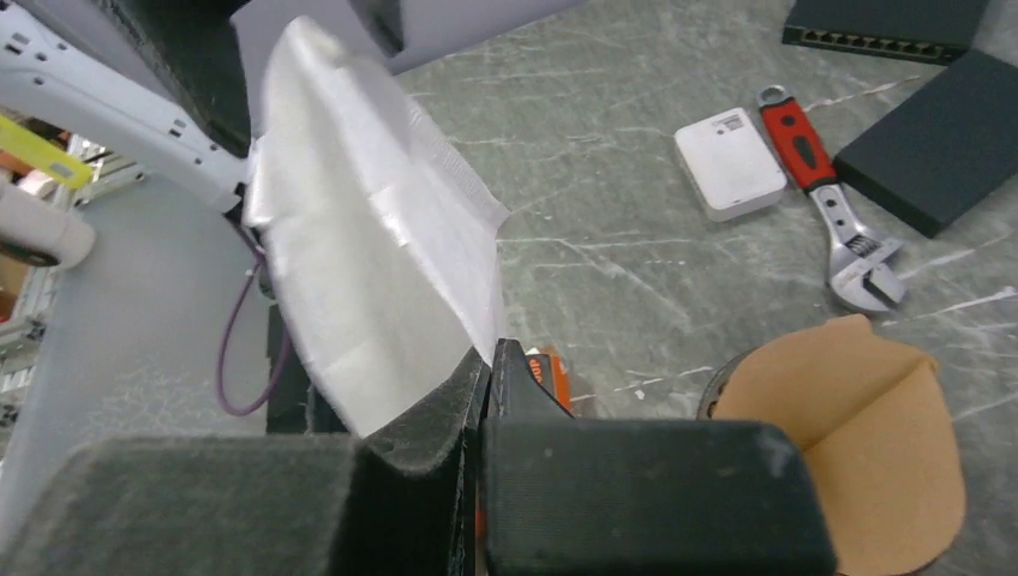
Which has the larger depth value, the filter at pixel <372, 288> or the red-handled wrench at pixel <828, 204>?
the red-handled wrench
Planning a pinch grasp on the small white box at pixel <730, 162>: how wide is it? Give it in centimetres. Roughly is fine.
7 centimetres
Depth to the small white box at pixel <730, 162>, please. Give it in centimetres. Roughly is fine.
48 centimetres
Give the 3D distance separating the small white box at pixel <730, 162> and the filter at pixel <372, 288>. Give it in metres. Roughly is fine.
0.43 metres
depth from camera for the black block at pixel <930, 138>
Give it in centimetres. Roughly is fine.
43 centimetres
